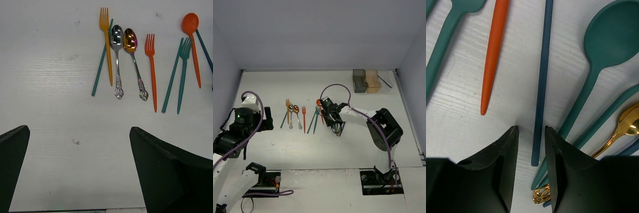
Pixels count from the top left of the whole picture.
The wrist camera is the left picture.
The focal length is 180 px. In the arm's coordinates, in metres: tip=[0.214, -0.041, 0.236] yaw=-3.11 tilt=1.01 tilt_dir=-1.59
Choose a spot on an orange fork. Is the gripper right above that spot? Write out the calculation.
Orange fork: pixel (106, 40)
Where the gripper would land: (75, 131)
Offset right in the image ≈ 0.069 m
Offset up in the image ≈ 0.204 m
Image right, in the arm's axes = (cos(yaw), sin(yaw)) = (cos(-3.11), sin(-3.11)) = (-1.000, -0.032)
Image up, in the arm's axes = (-sin(yaw), cos(yaw)) = (0.032, -1.000)
Move = offset right × image right + offset up × image up = 0.069 × (-1.000, -0.032) + 0.204 × (0.032, -1.000) = (-0.062, -0.206) m
Target = tip + move = (0.214, -0.041) + (-0.062, -0.206) = (0.152, -0.247) m
Distance to move = √((-0.062)² + (-0.206)²) = 0.215 m
Lined up (within 0.02 m)? 0.215 ≥ 0.02, so no
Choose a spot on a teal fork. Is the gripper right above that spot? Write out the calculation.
Teal fork: pixel (183, 67)
Where the gripper would land: (75, 131)
Offset right in the image ≈ 0.250 m
Offset up in the image ≈ 0.147 m
Image right, in the arm's axes = (cos(yaw), sin(yaw)) = (cos(-3.11), sin(-3.11)) = (-1.000, -0.032)
Image up, in the arm's axes = (-sin(yaw), cos(yaw)) = (0.032, -1.000)
Move = offset right × image right + offset up × image up = 0.250 × (-1.000, -0.032) + 0.147 × (0.032, -1.000) = (-0.245, -0.155) m
Target = tip + move = (0.214, -0.041) + (-0.245, -0.155) = (-0.031, -0.196) m
Distance to move = √((-0.245)² + (-0.155)²) = 0.290 m
Lined up (within 0.02 m)? 0.290 ≥ 0.02, so no
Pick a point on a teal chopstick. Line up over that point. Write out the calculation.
Teal chopstick: pixel (172, 76)
Where the gripper would land: (75, 131)
Offset right in the image ≈ 0.222 m
Offset up in the image ≈ 0.126 m
Image right, in the arm's axes = (cos(yaw), sin(yaw)) = (cos(-3.11), sin(-3.11)) = (-1.000, -0.032)
Image up, in the arm's axes = (-sin(yaw), cos(yaw)) = (0.032, -1.000)
Move = offset right × image right + offset up × image up = 0.222 × (-1.000, -0.032) + 0.126 × (0.032, -1.000) = (-0.218, -0.133) m
Target = tip + move = (0.214, -0.041) + (-0.218, -0.133) = (-0.004, -0.174) m
Distance to move = √((-0.218)² + (-0.133)²) = 0.255 m
Lined up to begin with (within 0.02 m)? 0.255 ≥ 0.02, so no
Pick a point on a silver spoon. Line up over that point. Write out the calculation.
Silver spoon: pixel (117, 53)
Where the gripper would land: (75, 131)
Offset right in the image ≈ 0.095 m
Offset up in the image ≈ 0.174 m
Image right, in the arm's axes = (cos(yaw), sin(yaw)) = (cos(-3.11), sin(-3.11)) = (-1.000, -0.032)
Image up, in the arm's axes = (-sin(yaw), cos(yaw)) = (0.032, -1.000)
Move = offset right × image right + offset up × image up = 0.095 × (-1.000, -0.032) + 0.174 × (0.032, -1.000) = (-0.089, -0.177) m
Target = tip + move = (0.214, -0.041) + (-0.089, -0.177) = (0.125, -0.218) m
Distance to move = √((-0.089)² + (-0.177)²) = 0.198 m
Lined up to begin with (within 0.02 m)? 0.198 ≥ 0.02, so no
